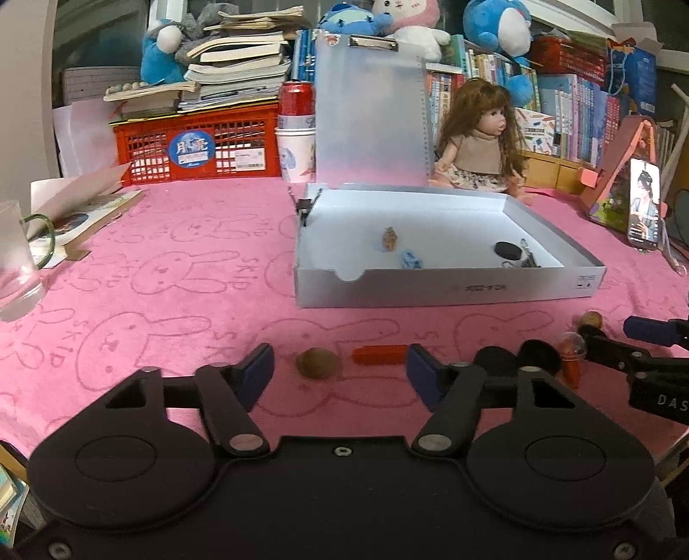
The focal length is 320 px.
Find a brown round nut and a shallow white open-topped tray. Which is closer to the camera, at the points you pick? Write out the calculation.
Brown round nut: pixel (317, 362), depth ≈ 18.2 cm
Shallow white open-topped tray: pixel (453, 230), depth ≈ 37.9 cm
Comparison: 18.2 < 37.9
Closer: brown round nut
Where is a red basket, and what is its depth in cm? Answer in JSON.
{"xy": [242, 129], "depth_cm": 56.3}
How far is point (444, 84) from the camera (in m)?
0.573
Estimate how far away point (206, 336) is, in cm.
20.7
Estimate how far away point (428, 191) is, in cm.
43.4
